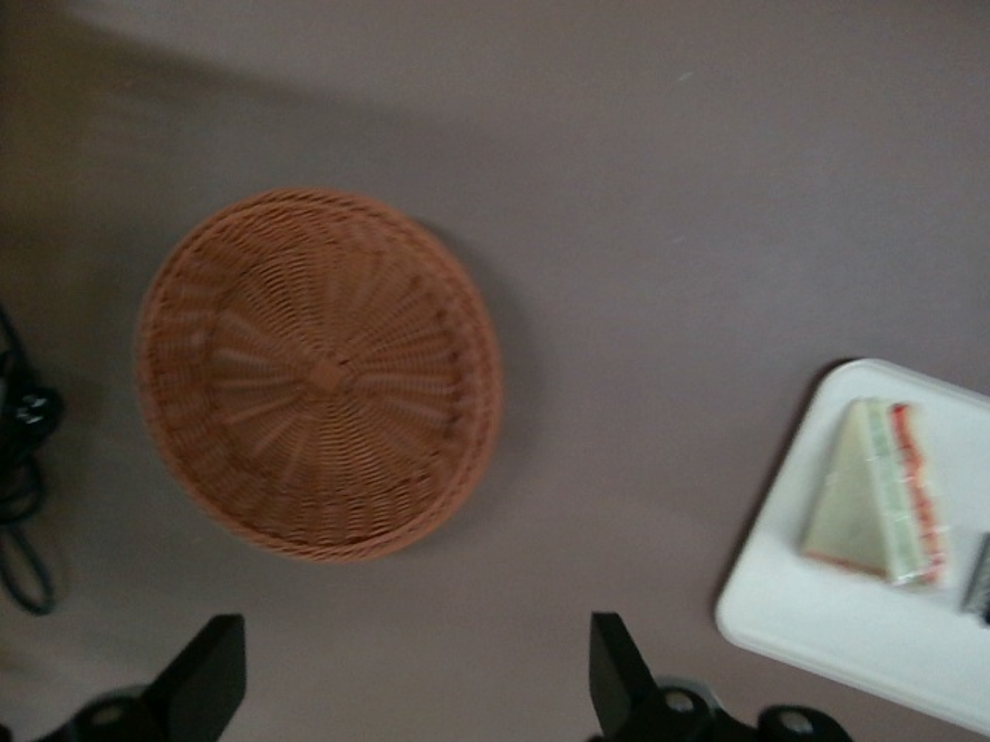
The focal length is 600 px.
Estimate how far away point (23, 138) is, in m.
0.51
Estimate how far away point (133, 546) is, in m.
0.56
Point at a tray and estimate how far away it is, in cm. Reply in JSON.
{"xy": [836, 619], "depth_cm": 50.7}
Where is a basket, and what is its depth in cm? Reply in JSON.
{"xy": [316, 373], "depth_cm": 50.0}
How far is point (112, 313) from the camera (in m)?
0.52
